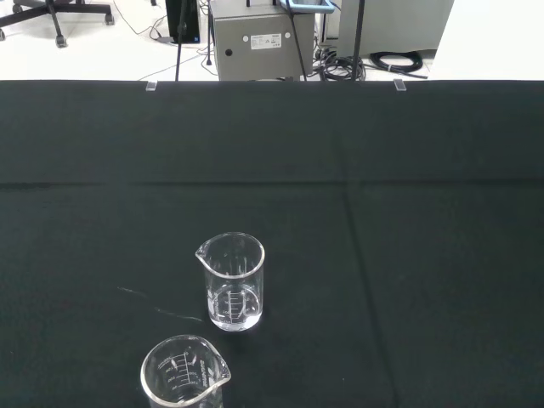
**Question:** Determine whether the spot at pixel (370, 386) is positioned at a distance of less than 94 centimeters from the camera. Answer in JSON.
**Answer:** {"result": true}

**Question:** What is the distance between the camera and the pale floor at (128, 43) (cm)? Answer in JSON.
**Answer:** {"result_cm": 279.9}

**Question:** Say the depth of the spot at pixel (386, 69). Give it in cm. Answer in JSON.
**Answer:** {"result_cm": 265.6}

**Question:** Need depth of the grey metal cabinet at (259, 38) from the camera. Give it in cm. Answer in JSON.
**Answer:** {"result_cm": 218.3}

**Question:** nearer the camera? the spot at pixel (366, 369) or the spot at pixel (133, 186)
Answer in JSON.
**Answer:** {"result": "spot at pixel (366, 369)"}

**Question:** Estimate the distance that separates the spot at pixel (366, 369) and the pale floor at (128, 43). Give it in cm. Answer in JSON.
**Answer:** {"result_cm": 261.7}

